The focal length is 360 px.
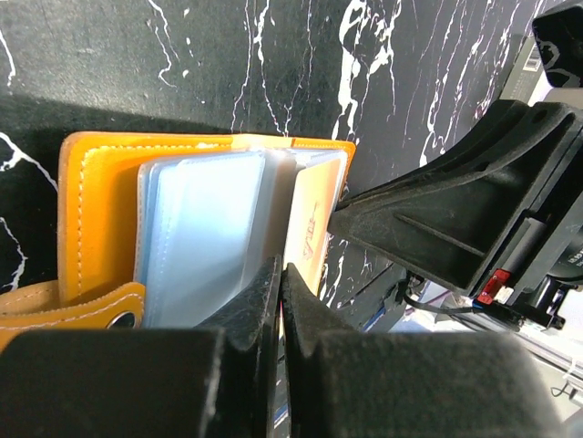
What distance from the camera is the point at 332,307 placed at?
0.937ft

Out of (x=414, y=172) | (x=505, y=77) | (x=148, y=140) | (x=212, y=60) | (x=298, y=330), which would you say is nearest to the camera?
(x=298, y=330)

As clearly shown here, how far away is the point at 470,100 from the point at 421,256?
23.5 cm

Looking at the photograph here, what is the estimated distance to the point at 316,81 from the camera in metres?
0.160

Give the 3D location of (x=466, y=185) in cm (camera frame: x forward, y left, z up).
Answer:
(17.7, -9.1, 1.8)

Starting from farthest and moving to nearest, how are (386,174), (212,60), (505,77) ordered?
1. (505,77)
2. (386,174)
3. (212,60)

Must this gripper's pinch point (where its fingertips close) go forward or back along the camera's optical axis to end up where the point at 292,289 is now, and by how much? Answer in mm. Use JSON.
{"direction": "back", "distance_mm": 42}

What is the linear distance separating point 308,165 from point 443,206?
8.0 centimetres

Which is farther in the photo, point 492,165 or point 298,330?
point 492,165

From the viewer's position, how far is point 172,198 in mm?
99

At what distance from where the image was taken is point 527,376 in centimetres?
3.1

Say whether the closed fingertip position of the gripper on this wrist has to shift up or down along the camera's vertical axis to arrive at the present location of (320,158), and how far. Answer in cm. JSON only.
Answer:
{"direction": "up", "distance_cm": 4.7}

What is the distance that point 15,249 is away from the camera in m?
0.094

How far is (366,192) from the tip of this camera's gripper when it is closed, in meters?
0.082

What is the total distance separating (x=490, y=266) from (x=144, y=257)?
163 millimetres

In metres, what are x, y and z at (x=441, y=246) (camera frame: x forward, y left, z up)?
(0.188, -0.082, -0.013)

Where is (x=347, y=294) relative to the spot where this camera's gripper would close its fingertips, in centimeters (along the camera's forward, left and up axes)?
(14.9, -5.4, -4.2)

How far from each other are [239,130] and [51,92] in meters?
0.064

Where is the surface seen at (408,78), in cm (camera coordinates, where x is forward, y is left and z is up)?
(22.8, -7.9, 9.2)

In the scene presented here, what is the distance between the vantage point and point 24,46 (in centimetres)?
7.9

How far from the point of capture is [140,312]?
100 mm

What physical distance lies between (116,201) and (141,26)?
1.88 inches

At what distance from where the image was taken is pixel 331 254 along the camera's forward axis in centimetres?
24.3

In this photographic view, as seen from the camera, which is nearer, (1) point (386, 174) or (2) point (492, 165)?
(2) point (492, 165)

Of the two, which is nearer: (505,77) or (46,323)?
(46,323)

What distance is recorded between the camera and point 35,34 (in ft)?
0.261

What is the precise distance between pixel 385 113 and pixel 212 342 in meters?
0.215
